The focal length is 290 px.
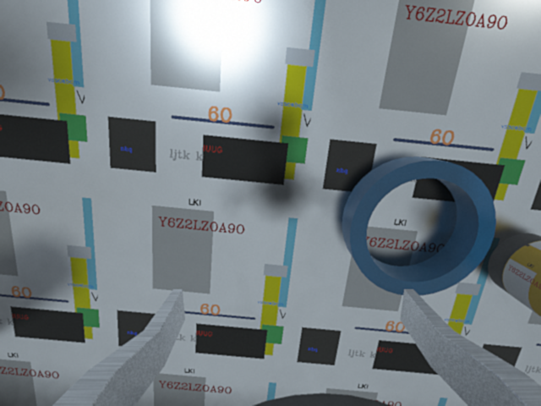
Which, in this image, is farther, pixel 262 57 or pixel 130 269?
pixel 130 269

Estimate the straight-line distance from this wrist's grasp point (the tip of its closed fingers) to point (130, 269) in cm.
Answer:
15.7

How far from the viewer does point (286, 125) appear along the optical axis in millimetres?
203

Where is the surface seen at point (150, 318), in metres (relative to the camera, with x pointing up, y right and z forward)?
(-0.099, -0.103, 0.246)

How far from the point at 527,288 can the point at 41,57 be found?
1.189 feet

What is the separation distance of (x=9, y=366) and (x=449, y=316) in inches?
15.40

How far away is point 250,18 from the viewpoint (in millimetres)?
186

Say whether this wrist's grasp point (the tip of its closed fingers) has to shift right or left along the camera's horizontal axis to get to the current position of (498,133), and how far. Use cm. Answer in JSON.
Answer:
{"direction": "right", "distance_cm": 15.0}

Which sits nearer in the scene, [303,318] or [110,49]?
[110,49]

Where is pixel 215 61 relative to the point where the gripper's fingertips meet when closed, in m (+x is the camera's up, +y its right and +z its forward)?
(0.144, -0.048, 0.055)

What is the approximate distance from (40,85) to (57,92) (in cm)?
1.2

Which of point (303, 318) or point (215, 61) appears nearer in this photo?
point (215, 61)

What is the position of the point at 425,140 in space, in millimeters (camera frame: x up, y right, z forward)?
(44, 111, 205)

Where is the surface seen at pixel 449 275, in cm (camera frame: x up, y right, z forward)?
(-5.2, 12.8, 20.6)

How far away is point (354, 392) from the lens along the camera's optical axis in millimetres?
264

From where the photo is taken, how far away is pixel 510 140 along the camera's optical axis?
0.670 ft

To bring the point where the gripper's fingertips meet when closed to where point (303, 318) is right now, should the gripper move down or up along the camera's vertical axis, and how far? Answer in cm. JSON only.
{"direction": "down", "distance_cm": 4.9}

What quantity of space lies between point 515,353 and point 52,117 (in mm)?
417

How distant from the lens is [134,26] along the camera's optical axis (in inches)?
7.41

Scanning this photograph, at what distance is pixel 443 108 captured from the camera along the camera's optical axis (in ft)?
0.653

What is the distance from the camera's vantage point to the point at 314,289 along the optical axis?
0.237 metres

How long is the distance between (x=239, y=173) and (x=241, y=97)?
0.053 metres

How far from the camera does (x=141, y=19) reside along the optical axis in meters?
0.187

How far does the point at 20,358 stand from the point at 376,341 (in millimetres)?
317

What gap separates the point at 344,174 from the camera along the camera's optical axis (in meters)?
0.212
